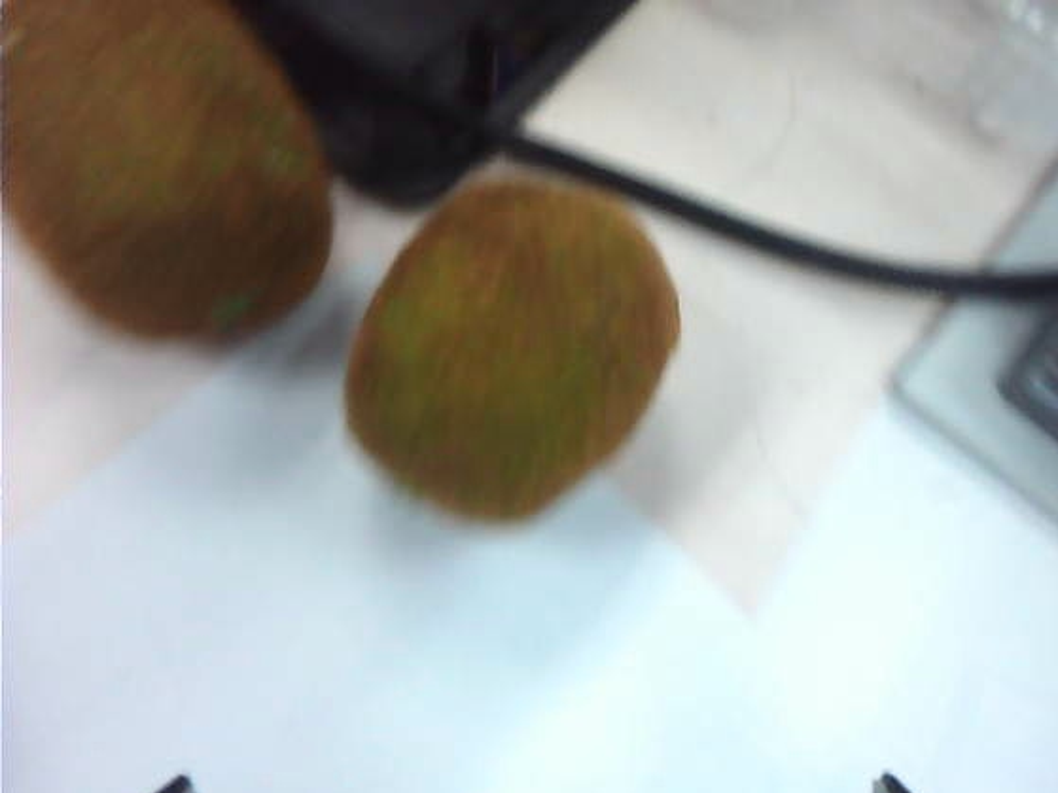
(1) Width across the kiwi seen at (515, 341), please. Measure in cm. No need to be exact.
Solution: Approximately 5 cm
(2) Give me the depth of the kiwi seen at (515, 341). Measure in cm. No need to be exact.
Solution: Approximately 15 cm
